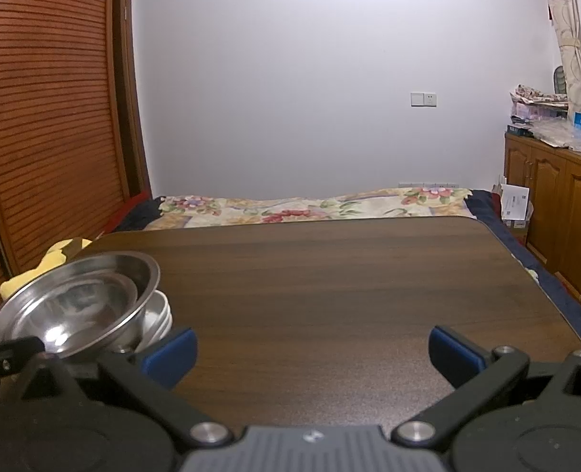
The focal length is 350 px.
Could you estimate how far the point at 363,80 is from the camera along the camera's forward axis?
2071 mm

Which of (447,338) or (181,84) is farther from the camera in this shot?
(181,84)

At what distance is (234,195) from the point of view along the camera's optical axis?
249.0 centimetres

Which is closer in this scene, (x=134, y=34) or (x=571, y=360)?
(x=571, y=360)

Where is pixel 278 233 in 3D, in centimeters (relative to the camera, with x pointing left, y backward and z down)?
(1.9, -53.9, -0.3)

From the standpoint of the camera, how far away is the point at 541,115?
1678mm

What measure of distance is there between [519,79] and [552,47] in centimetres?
40.9

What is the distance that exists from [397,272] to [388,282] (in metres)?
0.026

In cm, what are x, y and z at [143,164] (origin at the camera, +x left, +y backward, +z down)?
(108.3, -239.6, -52.3)

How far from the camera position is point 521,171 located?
6.042 ft

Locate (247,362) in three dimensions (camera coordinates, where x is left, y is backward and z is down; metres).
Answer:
(0.037, -0.279, 0.105)

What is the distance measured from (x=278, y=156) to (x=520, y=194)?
158.9 centimetres

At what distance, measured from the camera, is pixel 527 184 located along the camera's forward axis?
177.5 cm

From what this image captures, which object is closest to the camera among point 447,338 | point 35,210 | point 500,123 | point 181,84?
point 447,338

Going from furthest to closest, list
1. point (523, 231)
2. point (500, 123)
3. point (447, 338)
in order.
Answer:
point (500, 123)
point (523, 231)
point (447, 338)

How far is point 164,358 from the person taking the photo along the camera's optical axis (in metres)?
0.099

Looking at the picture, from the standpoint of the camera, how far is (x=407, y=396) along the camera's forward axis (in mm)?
224

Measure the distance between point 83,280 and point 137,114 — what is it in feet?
7.767

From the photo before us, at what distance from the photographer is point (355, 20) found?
6.307 ft

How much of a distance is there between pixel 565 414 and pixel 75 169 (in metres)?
1.385

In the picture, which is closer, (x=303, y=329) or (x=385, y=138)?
(x=303, y=329)

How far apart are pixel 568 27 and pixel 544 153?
34.50 inches

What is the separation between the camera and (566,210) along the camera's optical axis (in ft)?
4.397
